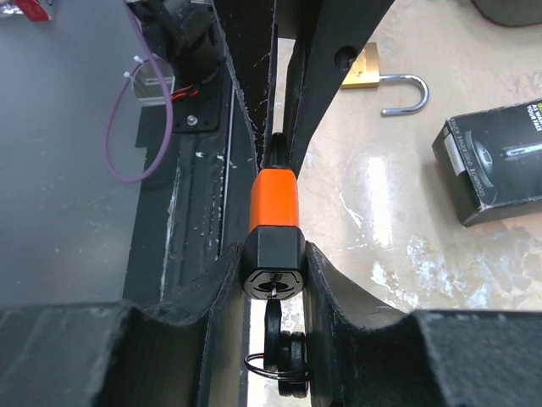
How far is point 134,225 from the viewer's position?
16.21 inches

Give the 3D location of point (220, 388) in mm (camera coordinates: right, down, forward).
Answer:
(-13, 40, 73)

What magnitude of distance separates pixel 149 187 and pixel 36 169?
7.16 inches

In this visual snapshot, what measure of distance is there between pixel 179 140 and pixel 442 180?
13.11 inches

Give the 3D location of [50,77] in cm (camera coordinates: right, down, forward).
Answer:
(-36.0, -20.8, 52.2)

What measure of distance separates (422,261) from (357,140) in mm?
162

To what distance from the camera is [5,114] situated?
0.51 m

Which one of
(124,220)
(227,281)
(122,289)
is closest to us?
(227,281)

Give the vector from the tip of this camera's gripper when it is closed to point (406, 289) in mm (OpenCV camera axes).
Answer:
(137, 67, 199)

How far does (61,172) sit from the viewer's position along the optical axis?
45.6 cm

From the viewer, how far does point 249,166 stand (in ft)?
1.40

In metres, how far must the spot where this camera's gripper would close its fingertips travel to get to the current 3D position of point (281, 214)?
0.04

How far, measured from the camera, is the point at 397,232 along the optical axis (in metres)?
0.37

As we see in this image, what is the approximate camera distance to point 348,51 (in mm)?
111

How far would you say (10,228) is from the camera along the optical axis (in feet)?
1.44

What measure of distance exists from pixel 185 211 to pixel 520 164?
35.5 cm

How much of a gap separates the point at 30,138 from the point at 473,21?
65.0 centimetres

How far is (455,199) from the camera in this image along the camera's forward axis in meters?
0.34

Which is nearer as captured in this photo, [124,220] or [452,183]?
[452,183]

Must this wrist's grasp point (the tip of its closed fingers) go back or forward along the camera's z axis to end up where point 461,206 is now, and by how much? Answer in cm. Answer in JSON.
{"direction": "forward", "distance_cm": 17.3}

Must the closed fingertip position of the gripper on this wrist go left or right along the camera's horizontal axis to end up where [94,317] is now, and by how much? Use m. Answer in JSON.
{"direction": "left", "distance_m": 0.017}

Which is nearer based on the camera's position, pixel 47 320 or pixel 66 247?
pixel 47 320

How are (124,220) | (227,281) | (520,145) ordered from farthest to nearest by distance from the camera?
(124,220), (520,145), (227,281)

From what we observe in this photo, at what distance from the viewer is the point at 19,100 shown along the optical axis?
514 mm

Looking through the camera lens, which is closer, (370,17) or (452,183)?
(370,17)

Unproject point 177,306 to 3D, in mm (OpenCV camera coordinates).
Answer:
(-23, 23, 77)
